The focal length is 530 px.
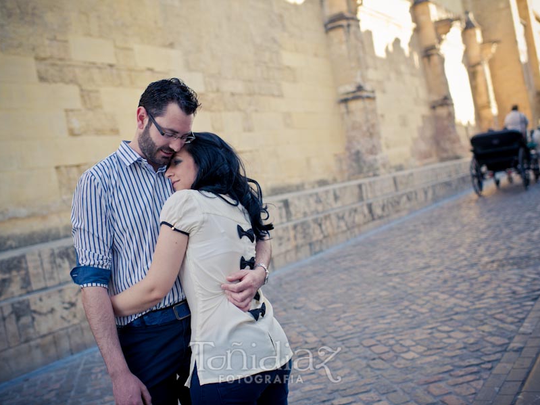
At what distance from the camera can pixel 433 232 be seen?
28.4ft

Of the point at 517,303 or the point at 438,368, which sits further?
the point at 517,303

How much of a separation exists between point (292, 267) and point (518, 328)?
4.12 m

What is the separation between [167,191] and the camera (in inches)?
78.0

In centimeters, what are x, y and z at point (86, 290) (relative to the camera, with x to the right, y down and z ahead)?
(-59, 28, 168)

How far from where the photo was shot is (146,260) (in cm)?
185

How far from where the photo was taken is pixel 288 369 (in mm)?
1721

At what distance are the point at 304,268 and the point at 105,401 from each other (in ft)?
14.0

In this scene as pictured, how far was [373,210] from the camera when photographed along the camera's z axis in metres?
10.3

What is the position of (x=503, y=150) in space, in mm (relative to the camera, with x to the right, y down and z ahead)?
(5335, -1187, 12045)

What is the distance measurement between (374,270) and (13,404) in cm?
429

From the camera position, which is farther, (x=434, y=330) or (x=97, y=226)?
(x=434, y=330)

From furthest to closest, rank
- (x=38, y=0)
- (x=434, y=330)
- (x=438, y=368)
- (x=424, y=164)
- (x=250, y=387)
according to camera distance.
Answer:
(x=424, y=164) > (x=38, y=0) > (x=434, y=330) > (x=438, y=368) > (x=250, y=387)

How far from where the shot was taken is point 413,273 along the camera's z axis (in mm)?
6026

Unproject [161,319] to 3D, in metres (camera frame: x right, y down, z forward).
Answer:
(-0.38, 0.41, 1.85)

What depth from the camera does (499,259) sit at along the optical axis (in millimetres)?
5928

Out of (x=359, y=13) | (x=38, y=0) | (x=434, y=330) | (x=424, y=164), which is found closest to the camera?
(x=434, y=330)

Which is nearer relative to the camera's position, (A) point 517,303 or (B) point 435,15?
(A) point 517,303

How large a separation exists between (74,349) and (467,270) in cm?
410

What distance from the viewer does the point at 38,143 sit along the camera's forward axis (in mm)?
5515

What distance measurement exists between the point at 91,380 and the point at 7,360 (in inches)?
30.9

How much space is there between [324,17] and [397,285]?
24.5ft

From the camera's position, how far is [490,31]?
2388cm
